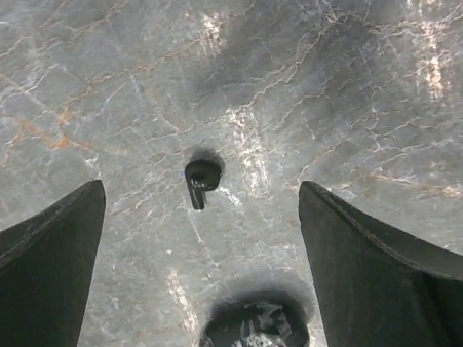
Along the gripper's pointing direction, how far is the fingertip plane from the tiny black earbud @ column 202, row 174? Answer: 3.1 centimetres.
